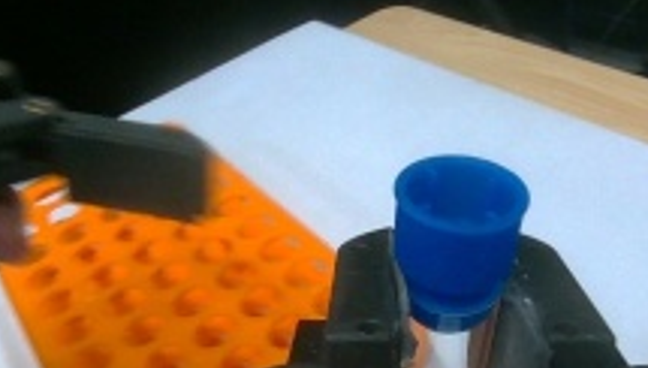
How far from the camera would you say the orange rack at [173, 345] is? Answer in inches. 10.2 inches.
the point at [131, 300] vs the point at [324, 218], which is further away The point at [324, 218].
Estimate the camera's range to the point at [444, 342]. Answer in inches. 3.0 inches.
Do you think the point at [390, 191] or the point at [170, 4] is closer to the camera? The point at [390, 191].
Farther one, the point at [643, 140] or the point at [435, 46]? The point at [435, 46].
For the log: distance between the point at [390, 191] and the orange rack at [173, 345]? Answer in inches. 6.9 inches.
